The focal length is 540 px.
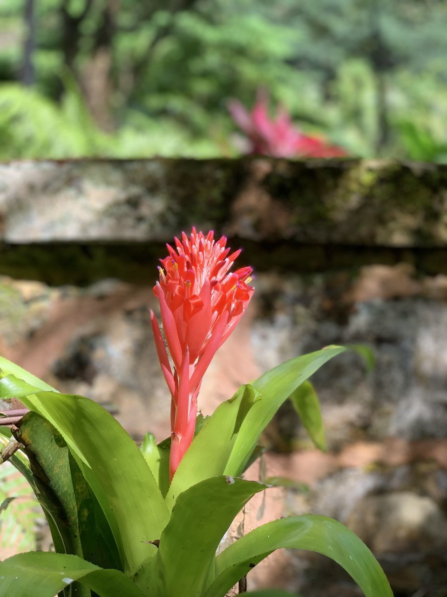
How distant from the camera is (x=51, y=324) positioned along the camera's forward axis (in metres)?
1.18

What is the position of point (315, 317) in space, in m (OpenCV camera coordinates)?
(0.20, 0.04, 1.18)

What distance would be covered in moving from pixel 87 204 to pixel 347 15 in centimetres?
1204

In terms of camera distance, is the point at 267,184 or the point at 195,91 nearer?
the point at 267,184

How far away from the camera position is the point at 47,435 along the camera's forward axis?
0.45 meters

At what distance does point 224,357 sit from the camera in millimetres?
1133

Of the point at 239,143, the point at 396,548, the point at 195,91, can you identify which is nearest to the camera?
the point at 396,548

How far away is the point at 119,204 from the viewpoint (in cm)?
112

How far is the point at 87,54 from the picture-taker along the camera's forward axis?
744cm

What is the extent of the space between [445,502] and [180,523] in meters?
0.86

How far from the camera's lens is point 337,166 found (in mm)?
1148

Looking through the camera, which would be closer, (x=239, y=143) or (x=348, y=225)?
(x=348, y=225)

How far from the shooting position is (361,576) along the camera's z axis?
417 millimetres

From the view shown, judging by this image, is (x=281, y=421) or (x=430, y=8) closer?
(x=281, y=421)

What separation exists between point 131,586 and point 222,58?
31.4 ft

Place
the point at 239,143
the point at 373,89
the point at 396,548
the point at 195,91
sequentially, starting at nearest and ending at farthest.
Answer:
the point at 396,548 < the point at 239,143 < the point at 195,91 < the point at 373,89

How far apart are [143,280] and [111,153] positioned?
1.48 meters

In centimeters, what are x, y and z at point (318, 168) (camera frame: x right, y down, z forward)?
(20, -28, 114)

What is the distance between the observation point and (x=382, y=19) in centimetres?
1133

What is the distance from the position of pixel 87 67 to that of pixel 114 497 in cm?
506

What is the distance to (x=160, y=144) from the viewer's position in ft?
9.02

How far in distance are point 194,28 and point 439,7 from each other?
20.0ft

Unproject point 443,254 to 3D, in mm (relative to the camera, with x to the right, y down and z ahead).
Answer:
(491, -97, 1203)
